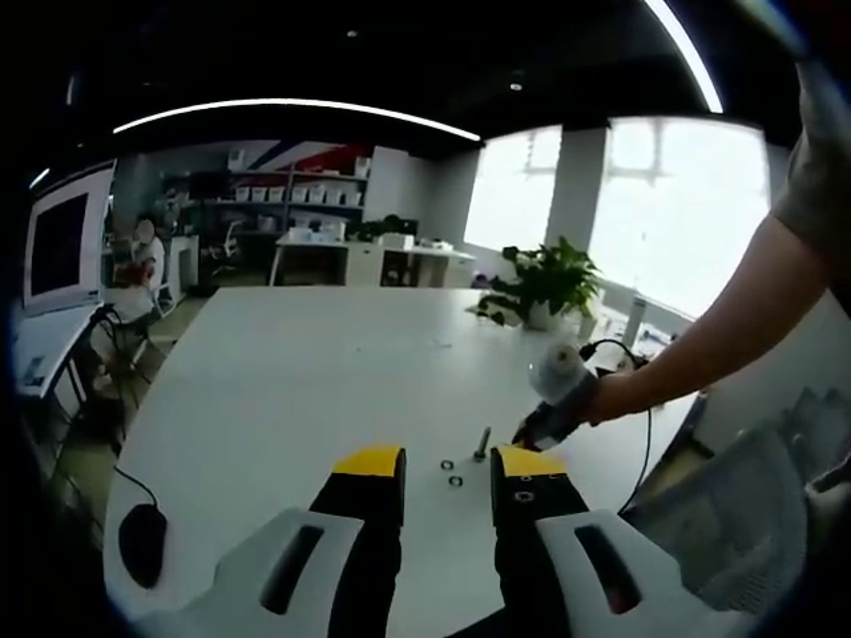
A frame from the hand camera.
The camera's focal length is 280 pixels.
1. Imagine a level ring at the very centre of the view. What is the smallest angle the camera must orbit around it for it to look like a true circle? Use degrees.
71°.
